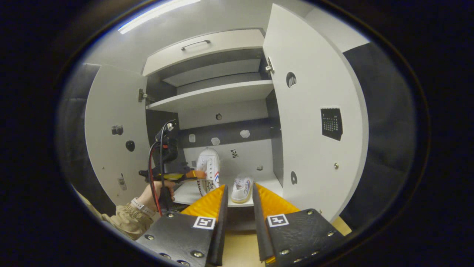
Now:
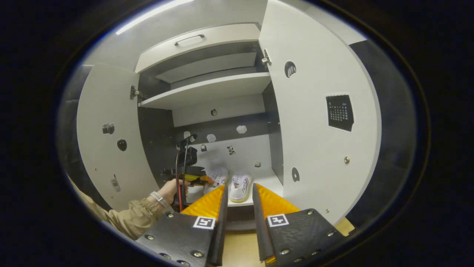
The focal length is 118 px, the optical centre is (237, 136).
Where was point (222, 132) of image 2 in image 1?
[226, 136]
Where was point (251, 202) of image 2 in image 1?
[251, 203]
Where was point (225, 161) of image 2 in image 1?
[228, 163]
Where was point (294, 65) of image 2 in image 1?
[295, 76]
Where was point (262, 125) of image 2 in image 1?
[265, 130]
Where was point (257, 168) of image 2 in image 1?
[259, 171]
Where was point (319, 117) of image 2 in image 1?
[314, 126]
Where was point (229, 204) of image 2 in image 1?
[230, 204]
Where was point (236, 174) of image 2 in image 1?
[239, 176]
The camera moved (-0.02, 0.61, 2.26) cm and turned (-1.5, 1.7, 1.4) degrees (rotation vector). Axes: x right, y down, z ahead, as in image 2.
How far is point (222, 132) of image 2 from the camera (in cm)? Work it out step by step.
Match in image 1: (226, 136)
Lens distortion: small
With the camera's turn undone = (226, 136) rotated by (1.5, -1.7, -1.4) degrees = (222, 133)
Disparity in y = 133 - 132 = 1 px, too small to triangulate
Depth by eye: about 61.0 cm
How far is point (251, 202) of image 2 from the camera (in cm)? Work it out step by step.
Match in image 1: (251, 203)
Lens distortion: too large to triangulate
Depth by eye: about 36.8 cm
